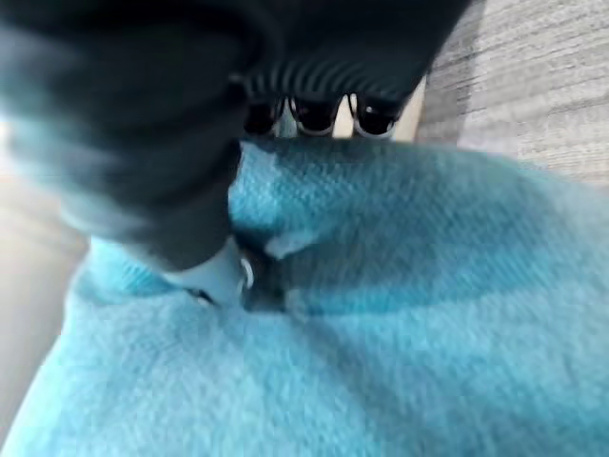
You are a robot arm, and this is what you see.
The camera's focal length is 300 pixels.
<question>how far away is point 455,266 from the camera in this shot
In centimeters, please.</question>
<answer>approximately 9.9 cm</answer>
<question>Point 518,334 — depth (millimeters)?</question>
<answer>approximately 90 mm</answer>
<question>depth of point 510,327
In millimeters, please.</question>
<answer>approximately 91 mm</answer>
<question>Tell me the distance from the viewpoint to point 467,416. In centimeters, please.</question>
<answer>approximately 8.2 cm</answer>
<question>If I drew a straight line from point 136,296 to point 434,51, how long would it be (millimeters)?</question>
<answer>approximately 118 mm</answer>
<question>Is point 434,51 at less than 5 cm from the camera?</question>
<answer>no</answer>
